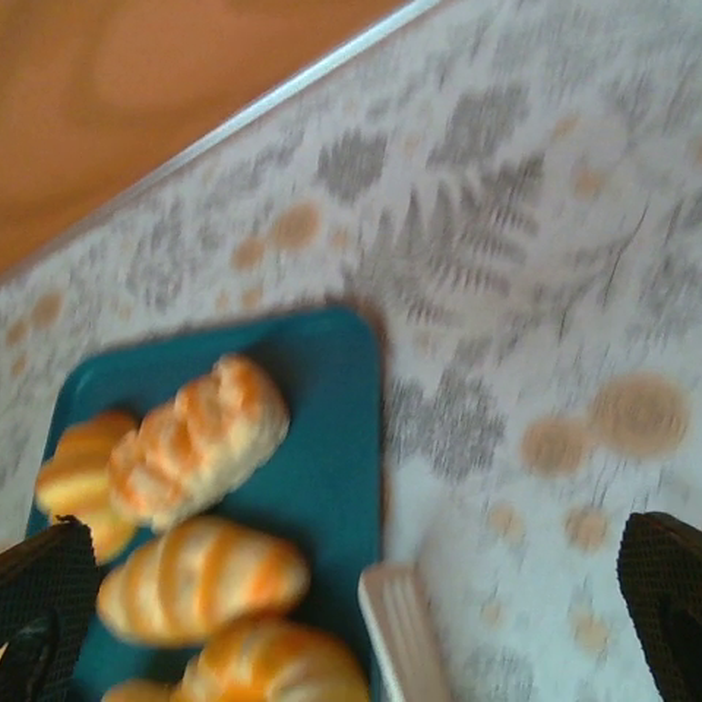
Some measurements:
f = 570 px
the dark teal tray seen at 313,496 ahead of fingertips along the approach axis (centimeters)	17
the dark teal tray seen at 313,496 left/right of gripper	left
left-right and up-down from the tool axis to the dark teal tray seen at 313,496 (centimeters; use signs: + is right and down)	[-2, 14]
